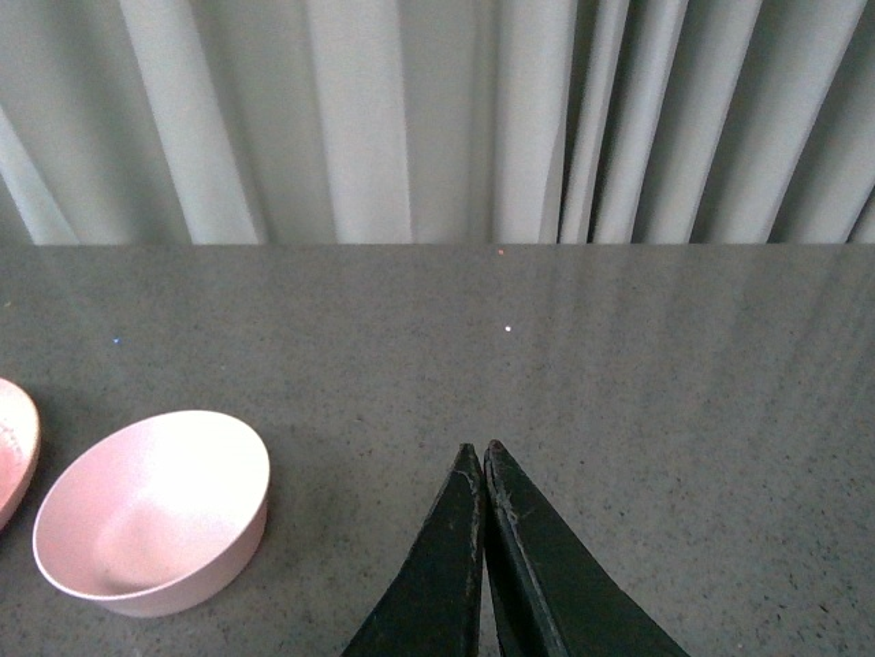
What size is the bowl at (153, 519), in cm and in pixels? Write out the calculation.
Actual size ≈ 12.2 cm
Edge pixels: (38, 513), (265, 513)
Size in pixels = 265 − 38 = 227 px
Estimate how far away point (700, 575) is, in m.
0.30
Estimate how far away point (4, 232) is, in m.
0.65
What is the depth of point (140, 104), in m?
0.57
